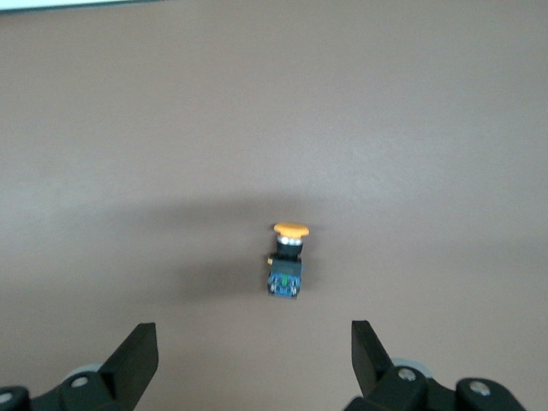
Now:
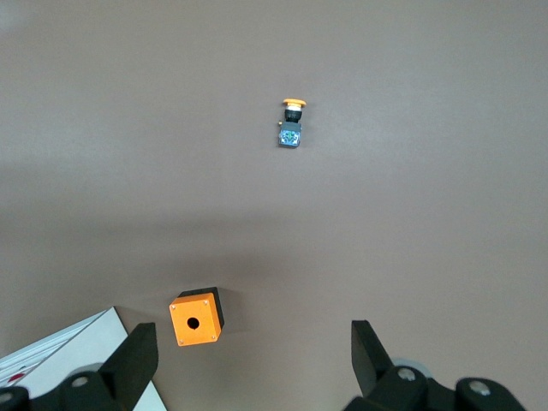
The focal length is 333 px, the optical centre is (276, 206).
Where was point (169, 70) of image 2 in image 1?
[105, 177]
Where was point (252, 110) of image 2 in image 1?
[227, 236]
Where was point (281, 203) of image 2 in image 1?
[272, 371]
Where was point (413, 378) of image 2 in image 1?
on the gripper
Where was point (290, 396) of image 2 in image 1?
out of view
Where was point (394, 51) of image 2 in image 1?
[438, 152]
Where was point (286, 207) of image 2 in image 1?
[280, 378]
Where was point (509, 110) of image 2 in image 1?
out of view
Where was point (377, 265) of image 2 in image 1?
out of view
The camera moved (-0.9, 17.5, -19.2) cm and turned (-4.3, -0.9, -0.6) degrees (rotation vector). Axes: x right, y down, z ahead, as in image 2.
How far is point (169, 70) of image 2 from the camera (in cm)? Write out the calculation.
Match in image 1: (105, 177)
Lens distortion: small
Corrected for the turn = (105, 177) rotated by (4.3, 0.9, 0.6) degrees = (110, 150)
Disparity in y = 150 - 70 = 80 px
Pixels from centre = 150 - 206 = -56 px
Depth = (focal length * move down - pixels from centre * move ahead) / disparity = (333 * 17.5 - (-56) * (-19.2)) / 80 = (5827.5 - 1075.2) / 80 = 4752.3 / 80 = 59.4 cm
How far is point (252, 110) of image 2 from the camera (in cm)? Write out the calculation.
Match in image 1: (227, 236)
Lens distortion: small
Corrected for the turn = (227, 236) rotated by (4.3, 0.9, 0.6) degrees = (232, 210)
Disparity in y = 210 - 110 = 100 px
Pixels from centre = 210 - 206 = 4 px
Depth = (focal length * move down - pixels from centre * move ahead) / disparity = (333 * 17.5 - 4 * (-19.2)) / 100 = (5827.5 - (-76.8)) / 100 = 5904.3 / 100 = 59.0 cm
